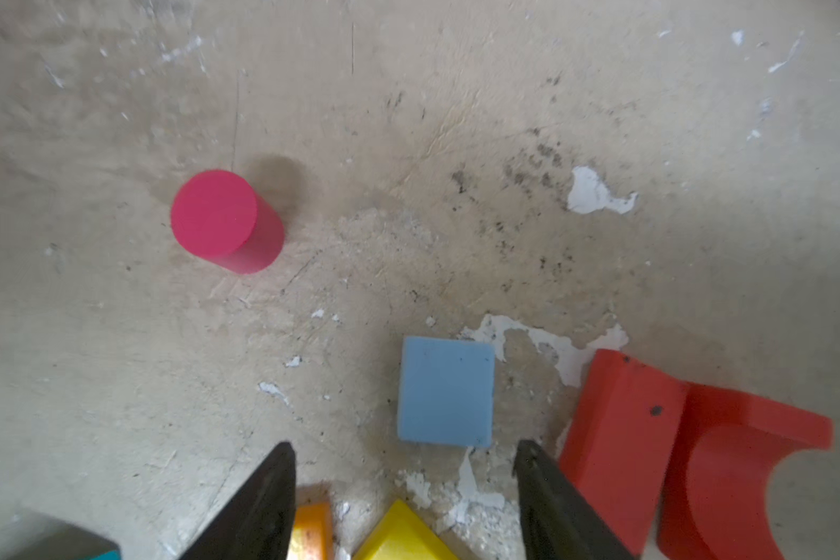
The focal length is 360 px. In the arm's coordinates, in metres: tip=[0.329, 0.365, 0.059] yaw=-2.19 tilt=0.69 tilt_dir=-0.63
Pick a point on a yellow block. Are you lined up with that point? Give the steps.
Yellow block: pixel (400, 550)
Where the gripper would land, going straight down: (400, 443)
Error right in the image ~ 0.001 m
Error up in the image ~ -0.035 m
Image right, in the arm's axes = (cos(yaw), sin(yaw)) = (cos(-2.19), sin(-2.19)) = (-0.580, -0.814)
Image up, in the arm's axes = (-sin(yaw), cos(yaw)) = (0.814, -0.580)
Move = error right * image right + error up * image up = 0.001 * (-0.580, -0.814) + (-0.035) * (0.814, -0.580) = (-0.029, 0.019) m
New position = tip + move = (0.329, 0.365) + (-0.029, 0.019) = (0.300, 0.384) m
Distance to move = sqrt((-0.029)**2 + 0.019**2) = 0.035 m
Lined up (within 0.02 m)? 0.035 >= 0.02, so no
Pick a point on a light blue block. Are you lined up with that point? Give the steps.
Light blue block: pixel (446, 384)
Where the gripper would land, going straight down: (400, 443)
Error right in the image ~ 0.015 m
Error up in the image ~ 0.017 m
Image right, in the arm's axes = (cos(yaw), sin(yaw)) = (cos(-2.19), sin(-2.19)) = (-0.580, -0.814)
Image up, in the arm's axes = (-sin(yaw), cos(yaw)) = (0.814, -0.580)
Move = error right * image right + error up * image up = 0.015 * (-0.580, -0.814) + 0.017 * (0.814, -0.580) = (0.005, -0.022) m
New position = tip + move = (0.329, 0.365) + (0.005, -0.022) = (0.334, 0.343) m
Distance to move = sqrt(0.005**2 + (-0.022)**2) = 0.023 m
Lined up (within 0.02 m)? 0.023 >= 0.02, so no
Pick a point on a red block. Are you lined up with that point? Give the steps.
Red block: pixel (613, 461)
Where the gripper would land, going straight down: (400, 443)
Error right in the image ~ 0.076 m
Error up in the image ~ -0.010 m
Image right, in the arm's axes = (cos(yaw), sin(yaw)) = (cos(-2.19), sin(-2.19)) = (-0.580, -0.814)
Image up, in the arm's axes = (-sin(yaw), cos(yaw)) = (0.814, -0.580)
Move = error right * image right + error up * image up = 0.076 * (-0.580, -0.814) + (-0.010) * (0.814, -0.580) = (-0.052, -0.056) m
New position = tip + move = (0.329, 0.365) + (-0.052, -0.056) = (0.277, 0.309) m
Distance to move = sqrt((-0.052)**2 + (-0.056)**2) = 0.076 m
Lined up (within 0.02 m)? 0.076 >= 0.02, so no
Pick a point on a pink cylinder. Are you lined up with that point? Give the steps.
Pink cylinder: pixel (226, 226)
Where the gripper would land, going straight down: (400, 443)
Error right in the image ~ -0.059 m
Error up in the image ~ 0.065 m
Image right, in the arm's axes = (cos(yaw), sin(yaw)) = (cos(-2.19), sin(-2.19)) = (-0.580, -0.814)
Image up, in the arm's axes = (-sin(yaw), cos(yaw)) = (0.814, -0.580)
Move = error right * image right + error up * image up = -0.059 * (-0.580, -0.814) + 0.065 * (0.814, -0.580) = (0.087, 0.010) m
New position = tip + move = (0.329, 0.365) + (0.087, 0.010) = (0.416, 0.375) m
Distance to move = sqrt(0.087**2 + 0.010**2) = 0.088 m
Lined up (within 0.02 m)? 0.088 >= 0.02, so no
